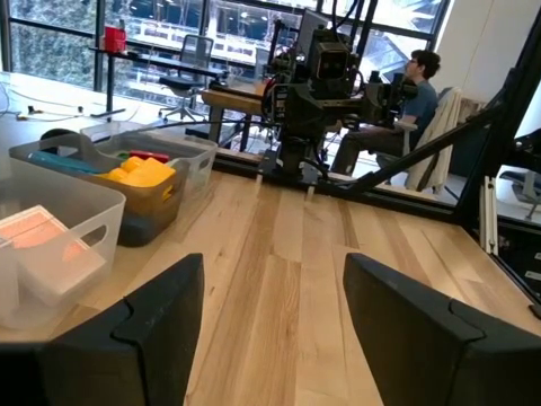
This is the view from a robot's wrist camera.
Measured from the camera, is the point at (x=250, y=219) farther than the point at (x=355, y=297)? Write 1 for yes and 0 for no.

1

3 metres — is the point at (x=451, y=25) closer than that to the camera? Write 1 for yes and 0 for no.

0

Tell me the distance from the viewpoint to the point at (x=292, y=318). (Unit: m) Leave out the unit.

0.37

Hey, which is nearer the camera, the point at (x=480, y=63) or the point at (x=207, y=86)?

point at (x=207, y=86)

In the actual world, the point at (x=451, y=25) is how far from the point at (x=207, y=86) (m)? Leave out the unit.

2.92

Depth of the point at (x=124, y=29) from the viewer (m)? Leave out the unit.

4.14

